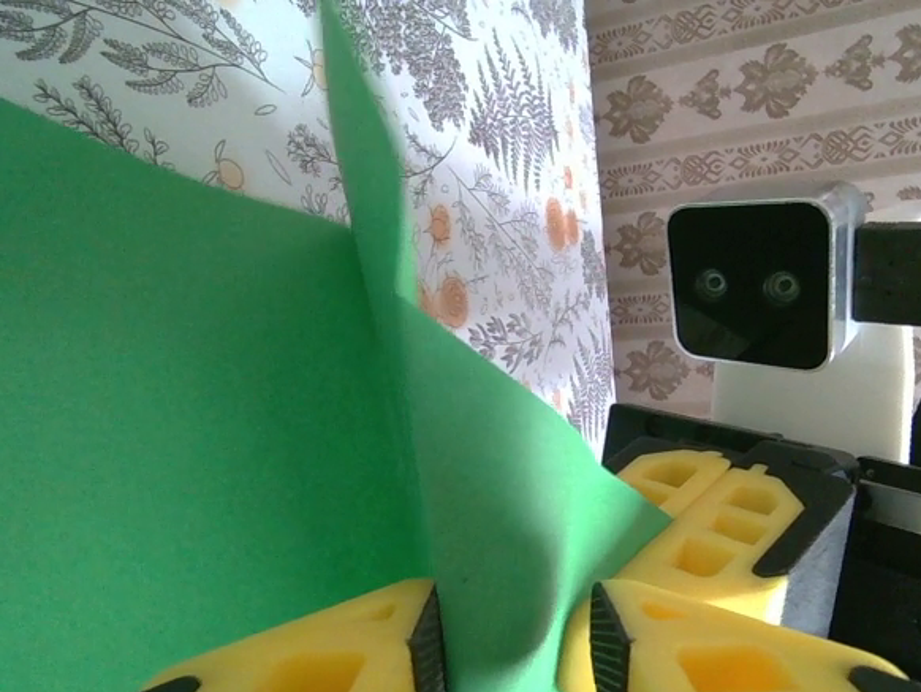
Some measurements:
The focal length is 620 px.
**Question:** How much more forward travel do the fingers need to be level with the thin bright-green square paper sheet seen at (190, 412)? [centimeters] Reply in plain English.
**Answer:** Projected onto the approach axis, the distance from the fingertips to the thin bright-green square paper sheet seen at (190, 412) comes to 7.1 cm.

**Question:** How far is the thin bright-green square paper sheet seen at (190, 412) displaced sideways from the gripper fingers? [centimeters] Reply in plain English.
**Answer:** The lateral shift required before the jaws line up with the thin bright-green square paper sheet seen at (190, 412) is 8.6 cm left.

